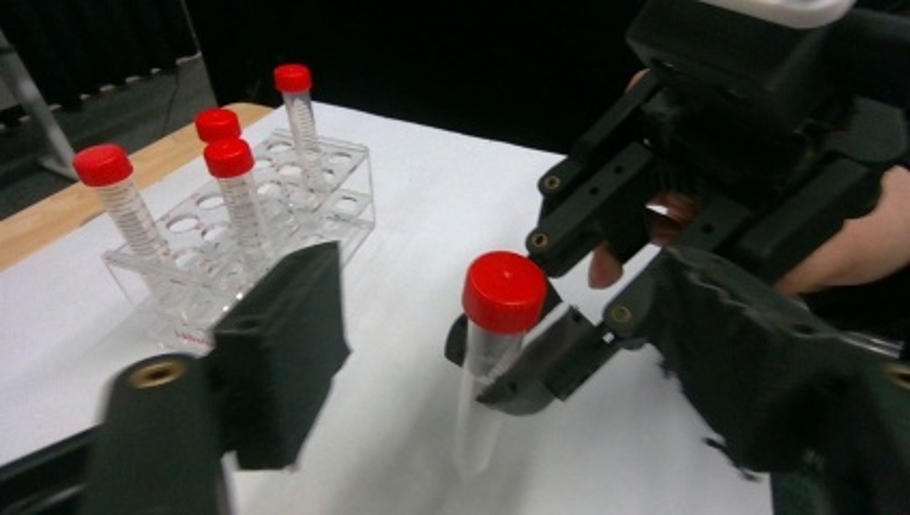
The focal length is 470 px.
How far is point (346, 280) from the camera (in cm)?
33.6
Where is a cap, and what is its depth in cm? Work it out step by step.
Pixel: (228, 155)
Endpoints: (209, 165), (249, 149)
Apparent span = sqrt((249 - 209)^2 + (165 - 149)^2) = 43 px
True span ≈ 1.9 cm
Distance = focal length * true span / apparent span = 470 * 1.9 / 43 = 20.8 cm
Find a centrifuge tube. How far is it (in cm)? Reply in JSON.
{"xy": [503, 295], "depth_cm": 11.6}
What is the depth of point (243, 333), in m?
0.067
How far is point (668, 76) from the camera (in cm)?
13.6
